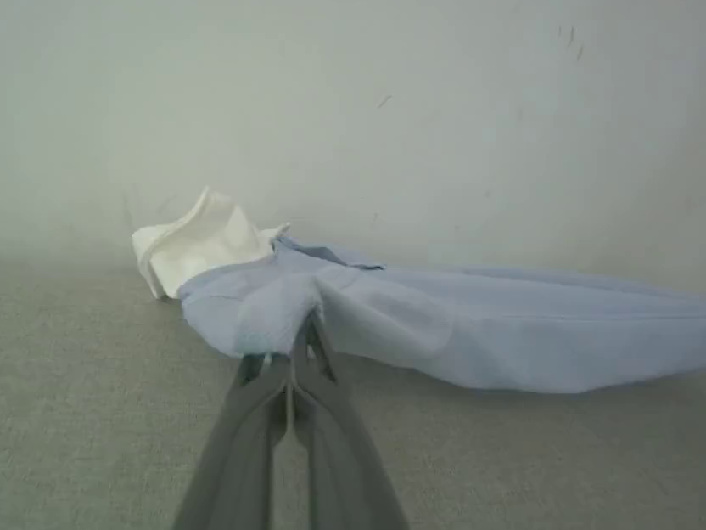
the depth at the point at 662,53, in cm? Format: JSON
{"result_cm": 42.7}

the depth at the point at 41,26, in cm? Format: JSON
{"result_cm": 29.6}

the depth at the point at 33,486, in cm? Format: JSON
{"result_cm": 17.5}

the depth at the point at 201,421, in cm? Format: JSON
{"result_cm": 22.4}

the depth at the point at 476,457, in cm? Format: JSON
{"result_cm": 24.6}

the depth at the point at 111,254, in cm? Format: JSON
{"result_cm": 44.2}

